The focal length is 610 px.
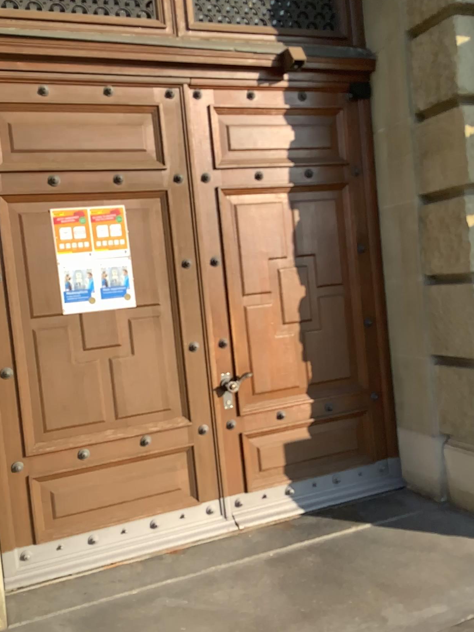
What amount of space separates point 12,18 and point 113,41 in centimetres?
56

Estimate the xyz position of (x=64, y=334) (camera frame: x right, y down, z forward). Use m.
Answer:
(-0.98, 0.10, 3.46)

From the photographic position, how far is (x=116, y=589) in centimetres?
321

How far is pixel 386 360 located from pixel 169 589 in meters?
2.11

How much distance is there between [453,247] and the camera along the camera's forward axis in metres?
3.66

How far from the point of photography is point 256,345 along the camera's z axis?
12.9 feet

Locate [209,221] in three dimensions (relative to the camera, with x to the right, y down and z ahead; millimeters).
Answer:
(-169, -588, 3795)

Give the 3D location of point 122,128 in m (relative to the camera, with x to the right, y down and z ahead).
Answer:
(-0.67, -1.10, 3.58)

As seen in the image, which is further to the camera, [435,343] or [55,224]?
[435,343]

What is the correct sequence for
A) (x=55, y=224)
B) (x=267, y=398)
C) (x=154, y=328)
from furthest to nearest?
1. (x=267, y=398)
2. (x=154, y=328)
3. (x=55, y=224)

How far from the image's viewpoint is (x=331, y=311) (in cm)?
417

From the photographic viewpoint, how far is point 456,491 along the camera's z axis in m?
3.92

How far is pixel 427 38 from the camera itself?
3.67 metres

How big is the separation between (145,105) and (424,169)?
5.70 ft

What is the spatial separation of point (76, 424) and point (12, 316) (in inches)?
28.0

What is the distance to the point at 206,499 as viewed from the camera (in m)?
3.86

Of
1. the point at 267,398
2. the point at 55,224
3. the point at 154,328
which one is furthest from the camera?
the point at 267,398

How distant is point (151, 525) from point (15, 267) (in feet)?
5.66

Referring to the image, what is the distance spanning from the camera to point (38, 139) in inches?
133

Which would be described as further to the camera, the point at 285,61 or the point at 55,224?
the point at 285,61

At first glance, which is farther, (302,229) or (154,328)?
(302,229)

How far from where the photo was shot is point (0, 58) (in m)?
3.25

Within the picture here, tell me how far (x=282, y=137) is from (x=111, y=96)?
3.66 ft
